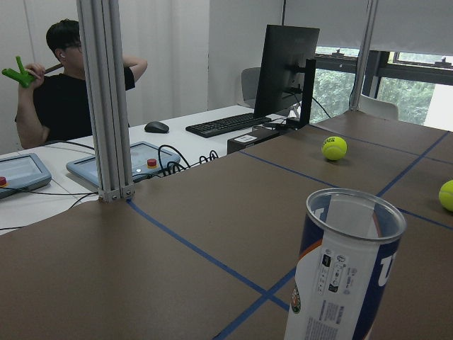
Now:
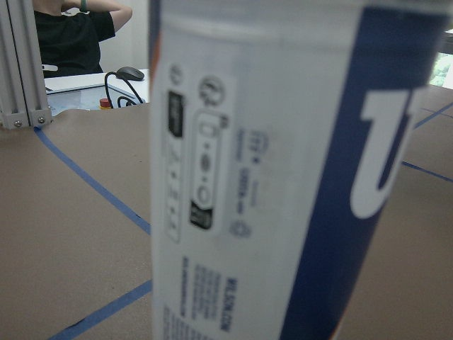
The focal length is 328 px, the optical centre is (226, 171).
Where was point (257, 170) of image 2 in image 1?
[353, 277]
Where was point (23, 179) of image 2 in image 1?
[139, 243]
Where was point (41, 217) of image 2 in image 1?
[165, 271]
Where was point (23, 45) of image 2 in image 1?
[121, 143]
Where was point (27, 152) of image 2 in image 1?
[129, 220]
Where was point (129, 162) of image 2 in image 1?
[203, 224]
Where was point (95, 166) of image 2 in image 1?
[181, 228]
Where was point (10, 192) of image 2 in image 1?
[136, 253]
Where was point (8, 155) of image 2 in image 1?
[118, 224]
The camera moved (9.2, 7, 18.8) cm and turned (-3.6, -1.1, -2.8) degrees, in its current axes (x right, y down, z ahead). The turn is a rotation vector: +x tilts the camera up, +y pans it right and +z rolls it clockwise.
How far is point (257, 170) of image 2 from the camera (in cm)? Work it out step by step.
Same point in image 1: (353, 277)
Lens distortion: small
Corrected for the turn = (353, 277) rotated by (3.6, 1.1, 2.8) degrees = (353, 261)
Disparity in x = 353 − 257 = 96 px
Pixels from centre = 353 − 226 = 127 px
Depth = (focal length × move right − pixels from centre × move ahead) ÷ disparity = (328 × 9.2 − 127 × 18.8) ÷ 96 = (3017.6 − 2387.6) ÷ 96 = 630 ÷ 96 = 6.6 cm
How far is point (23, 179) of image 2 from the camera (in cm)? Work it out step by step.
Same point in image 1: (139, 243)
Lens distortion: small
Corrected for the turn = (139, 243) rotated by (3.6, 1.1, 2.8) degrees = (144, 217)
Disparity in x = 144 − 23 = 121 px
Pixels from centre = 144 − 226 = -82 px
Depth = (focal length × move right − pixels from centre × move ahead) ÷ disparity = (328 × 9.2 − (-82) × 18.8) ÷ 121 = (3017.6 − (-1541.6)) ÷ 121 = 4559.2 ÷ 121 = 37.7 cm
